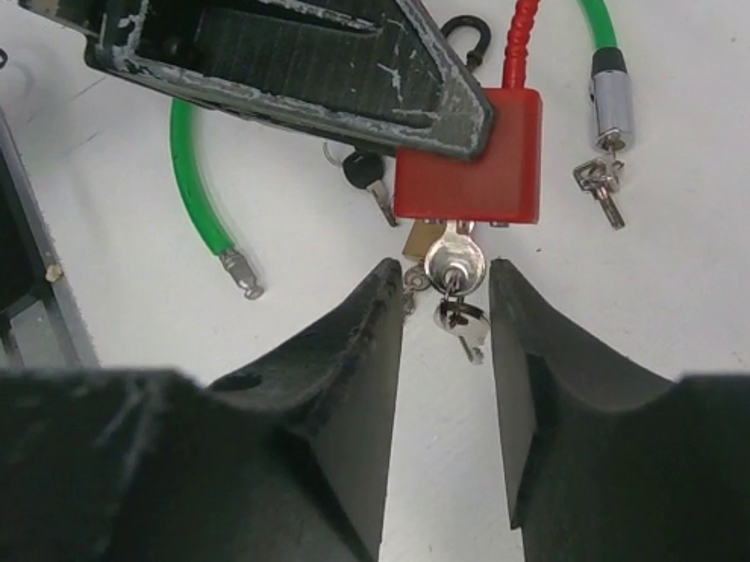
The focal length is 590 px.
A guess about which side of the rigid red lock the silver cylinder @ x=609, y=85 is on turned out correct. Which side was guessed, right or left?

right

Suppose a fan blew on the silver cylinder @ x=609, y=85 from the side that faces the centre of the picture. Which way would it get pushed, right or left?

right

